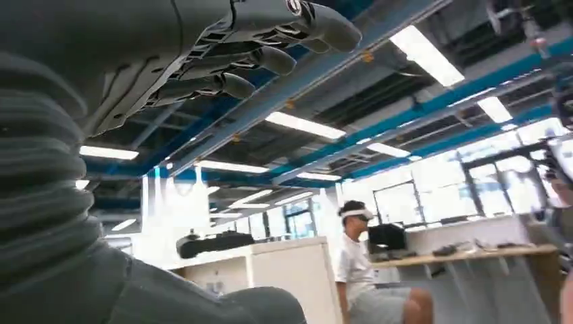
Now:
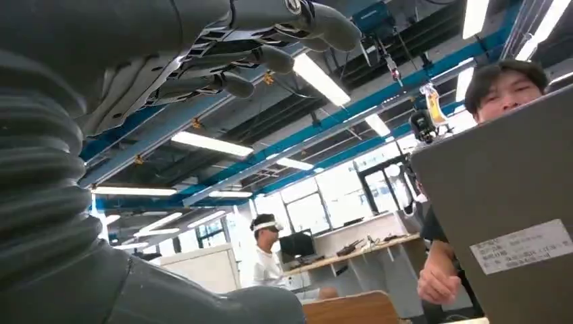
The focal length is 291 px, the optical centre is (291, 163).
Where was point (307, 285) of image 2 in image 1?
[395, 281]
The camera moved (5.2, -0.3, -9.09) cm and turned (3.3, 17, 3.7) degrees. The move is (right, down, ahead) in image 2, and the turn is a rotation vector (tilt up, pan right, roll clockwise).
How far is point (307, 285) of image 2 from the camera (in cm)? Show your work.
In image 1: (395, 281)
Lens distortion: small
Without the rotation = (395, 281) rotated by (-3.3, -17, -3.7) degrees = (313, 289)
Shift in x = 313 - 307 = 6 px, too small to triangulate
Estimated depth ≈ 246.2 cm
